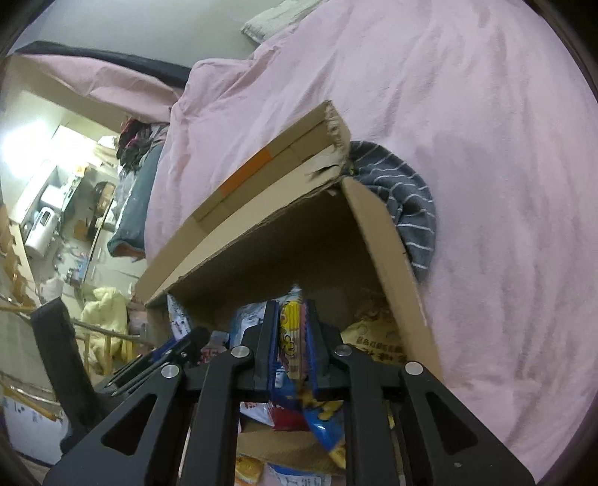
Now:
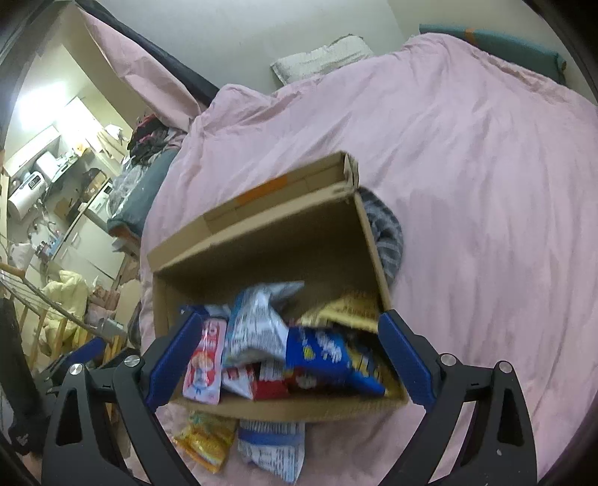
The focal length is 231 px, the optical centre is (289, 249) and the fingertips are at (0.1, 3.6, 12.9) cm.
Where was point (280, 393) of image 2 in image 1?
[296, 423]
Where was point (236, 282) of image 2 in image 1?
[245, 295]
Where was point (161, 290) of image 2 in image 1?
[159, 322]
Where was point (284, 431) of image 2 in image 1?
[304, 471]
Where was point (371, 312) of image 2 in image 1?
[396, 343]
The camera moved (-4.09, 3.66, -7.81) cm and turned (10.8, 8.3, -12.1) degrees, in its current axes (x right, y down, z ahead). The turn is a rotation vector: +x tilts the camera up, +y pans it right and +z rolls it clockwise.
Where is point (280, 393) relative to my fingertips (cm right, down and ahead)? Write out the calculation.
In image 1: (296, 423)
Lens distortion: too large to triangulate
Depth by eye ≈ 21.9 cm
Right of the camera ≈ -1.1 cm
Down from the camera ≈ 16.0 cm
From the fingertips = (right, down, depth) - fingertips = (-1.1, 16.0, 21.9) - (0.1, 3.6, 12.9) = (-1.2, 12.4, 9.0) cm
Between the fingers? no
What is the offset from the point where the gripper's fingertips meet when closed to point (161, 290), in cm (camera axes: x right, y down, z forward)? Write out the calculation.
In image 1: (159, 322)
Lens distortion: too large to triangulate
Depth by eye ≈ 28.2 cm
Right of the camera ≈ -17.8 cm
Down from the camera ≈ 5.7 cm
From the fingertips = (right, down, depth) - fingertips = (-17.8, 5.7, 28.2) - (0.1, 3.6, 12.9) = (-17.9, 2.1, 15.3) cm
Between the fingers? no
